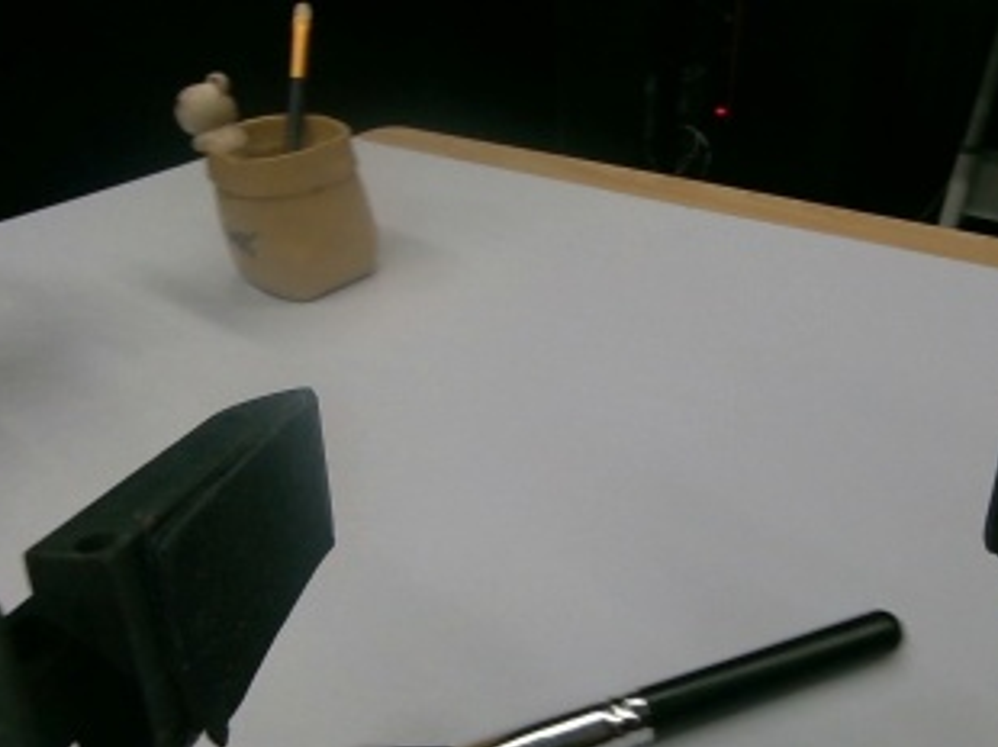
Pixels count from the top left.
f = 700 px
If a waterline drawn on the image rose steadily from its bottom edge, which of the black handle or the cup would it reach last? the cup
If the cup is towed to the right on screen, is it being pulled toward the black handle? yes
From the camera's view, the space between the black handle and the cup lies on which side of the cup, right or left? right
If the gripper always grabs whichever remaining object is closest to the camera, would it grab the cup earlier than the black handle? no
A scan reads the image's pixels row by row starting from the bottom. Which does it reach first, the black handle or the cup? the black handle
If the arm drove the camera straight at either of the cup or the black handle at the same speed, which would leave more time to stop before impact? the cup
